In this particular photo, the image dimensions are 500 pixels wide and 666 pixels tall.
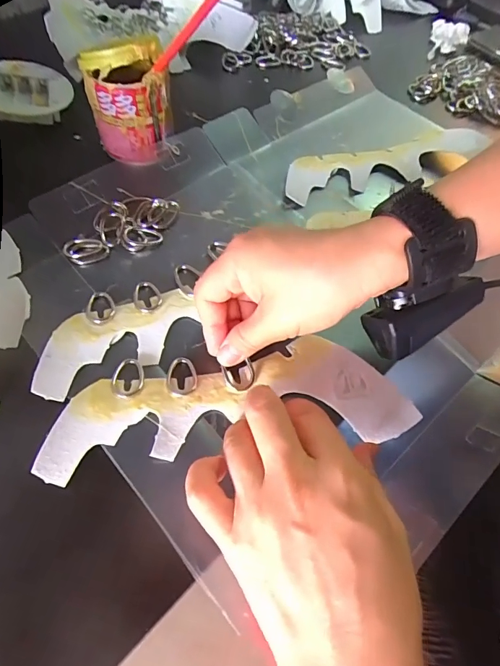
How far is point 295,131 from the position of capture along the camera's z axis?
0.41 m

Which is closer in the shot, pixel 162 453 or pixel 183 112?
pixel 162 453

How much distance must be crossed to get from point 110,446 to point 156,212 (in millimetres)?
196

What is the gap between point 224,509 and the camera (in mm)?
185

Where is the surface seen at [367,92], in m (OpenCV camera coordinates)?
(0.130, -0.266, 0.460)

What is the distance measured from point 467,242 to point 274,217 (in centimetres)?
17.9

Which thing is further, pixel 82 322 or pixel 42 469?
pixel 82 322

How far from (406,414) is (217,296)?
0.444 feet

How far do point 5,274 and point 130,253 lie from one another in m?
0.09

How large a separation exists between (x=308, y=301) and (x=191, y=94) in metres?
0.39

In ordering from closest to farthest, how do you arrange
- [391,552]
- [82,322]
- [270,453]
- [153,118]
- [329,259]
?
[391,552]
[270,453]
[329,259]
[82,322]
[153,118]

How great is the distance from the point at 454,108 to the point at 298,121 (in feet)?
0.62

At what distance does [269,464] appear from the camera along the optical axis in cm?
18.3

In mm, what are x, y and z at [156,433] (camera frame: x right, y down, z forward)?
(-54, 58, 241)

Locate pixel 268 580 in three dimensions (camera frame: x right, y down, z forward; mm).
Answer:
(7, 100, 168)

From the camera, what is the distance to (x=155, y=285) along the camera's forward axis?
30.4cm

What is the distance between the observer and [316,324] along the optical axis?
227 mm

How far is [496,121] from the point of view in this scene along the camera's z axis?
45.5cm

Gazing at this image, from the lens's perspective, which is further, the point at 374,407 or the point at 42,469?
the point at 374,407

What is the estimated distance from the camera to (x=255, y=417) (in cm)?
19.9

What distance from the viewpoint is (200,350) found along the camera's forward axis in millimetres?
280

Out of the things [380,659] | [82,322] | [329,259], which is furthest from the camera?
[82,322]

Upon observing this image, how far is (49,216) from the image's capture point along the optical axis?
31.9 centimetres
